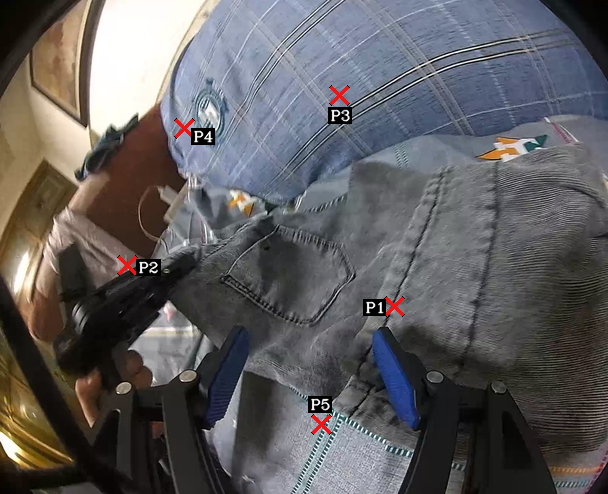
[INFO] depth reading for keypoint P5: 130 mm
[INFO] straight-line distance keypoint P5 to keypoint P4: 658 mm
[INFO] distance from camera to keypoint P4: 506 mm
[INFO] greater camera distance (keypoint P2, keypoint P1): keypoint P2
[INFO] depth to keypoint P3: 307 mm
